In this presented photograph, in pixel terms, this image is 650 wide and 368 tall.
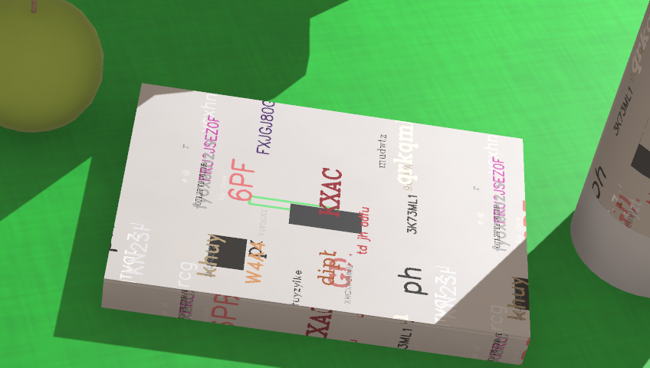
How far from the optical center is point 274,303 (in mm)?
807

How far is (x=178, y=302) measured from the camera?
2.652 feet

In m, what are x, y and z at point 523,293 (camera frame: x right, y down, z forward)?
(0.094, 0.052, 0.833)

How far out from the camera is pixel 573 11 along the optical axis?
1023 millimetres

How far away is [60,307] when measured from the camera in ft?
2.658

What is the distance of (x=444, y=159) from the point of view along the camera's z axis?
2.922ft

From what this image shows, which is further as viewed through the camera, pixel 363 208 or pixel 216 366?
pixel 363 208

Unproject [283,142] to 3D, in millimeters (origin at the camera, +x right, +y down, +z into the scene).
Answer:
(-21, -21, 881)

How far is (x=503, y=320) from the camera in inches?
32.24

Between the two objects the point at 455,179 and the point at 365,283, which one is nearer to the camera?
the point at 365,283

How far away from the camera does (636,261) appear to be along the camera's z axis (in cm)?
85.5

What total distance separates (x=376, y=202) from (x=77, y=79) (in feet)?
0.517

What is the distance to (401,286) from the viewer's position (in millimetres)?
825

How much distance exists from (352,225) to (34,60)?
172mm

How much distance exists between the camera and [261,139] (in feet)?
2.891

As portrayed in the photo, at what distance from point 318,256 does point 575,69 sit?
0.768 feet

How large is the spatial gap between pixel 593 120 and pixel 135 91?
0.249 m

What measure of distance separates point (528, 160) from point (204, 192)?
0.184 m

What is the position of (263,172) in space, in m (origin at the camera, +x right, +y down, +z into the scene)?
(-0.030, -0.005, 0.864)

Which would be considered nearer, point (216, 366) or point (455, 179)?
point (216, 366)

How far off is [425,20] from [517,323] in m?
0.241
